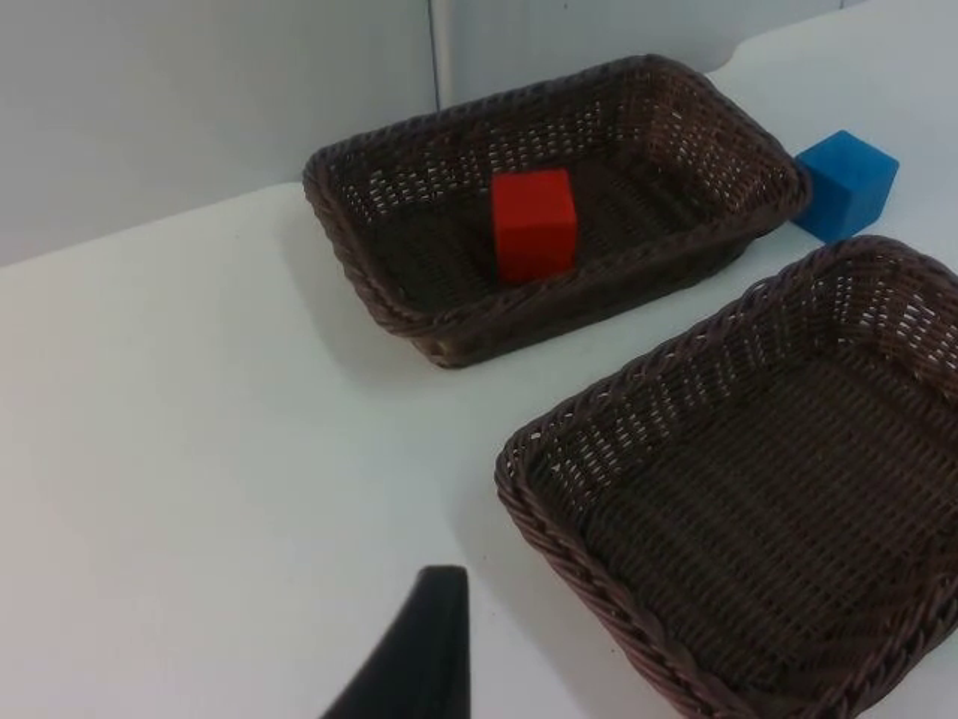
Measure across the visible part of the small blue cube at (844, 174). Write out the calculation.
Actual size ≈ 6.8 cm
Opposite edges: (812, 233), (863, 142)
Size in the image = √((863 − 812)² + (233 − 142)²) = 104 px
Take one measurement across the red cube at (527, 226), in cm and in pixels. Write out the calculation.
Actual size ≈ 4.9 cm
Opposite edges: (496, 229), (575, 222)
Size in the image = √((575 − 496)² + (229 − 222)²) = 79 px
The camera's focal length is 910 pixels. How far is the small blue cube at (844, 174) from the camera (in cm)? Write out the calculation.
Distance = focal length × actual size / size in the image = 910 × 6.8 / 104 = 59.5 cm
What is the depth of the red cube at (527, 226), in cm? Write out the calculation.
Distance = focal length × actual size / size in the image = 910 × 4.9 / 79 = 56.4 cm
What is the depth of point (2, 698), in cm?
45.0
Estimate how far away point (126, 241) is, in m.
0.667
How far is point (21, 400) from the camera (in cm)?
57.3
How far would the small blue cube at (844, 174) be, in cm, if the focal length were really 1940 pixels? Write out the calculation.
Distance = focal length × actual size / size in the image = 1940 × 6.8 / 104 = 126.8 cm
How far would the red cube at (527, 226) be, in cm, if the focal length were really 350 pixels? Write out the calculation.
Distance = focal length × actual size / size in the image = 350 × 4.9 / 79 = 21.7 cm
